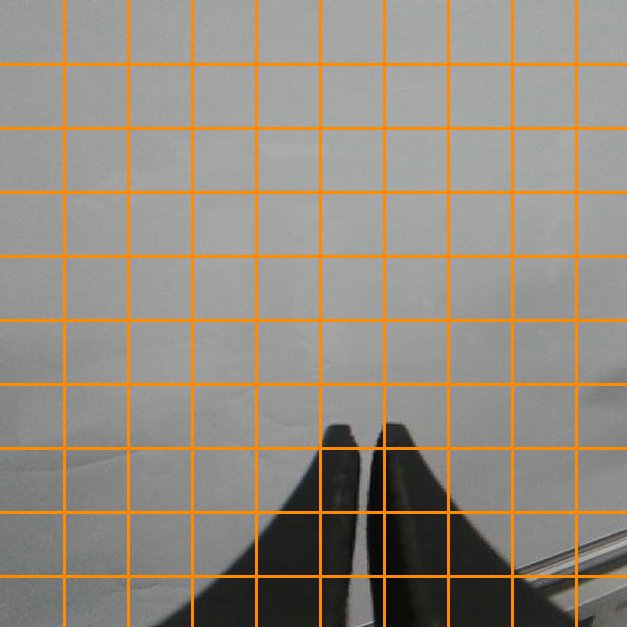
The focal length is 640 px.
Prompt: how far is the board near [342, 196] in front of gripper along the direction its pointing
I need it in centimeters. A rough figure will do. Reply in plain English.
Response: Along the gripper's pointing direction, the board near [342, 196] lies ahead of the fingertips by 12 centimeters.

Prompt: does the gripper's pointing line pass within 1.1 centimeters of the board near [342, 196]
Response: Nope.

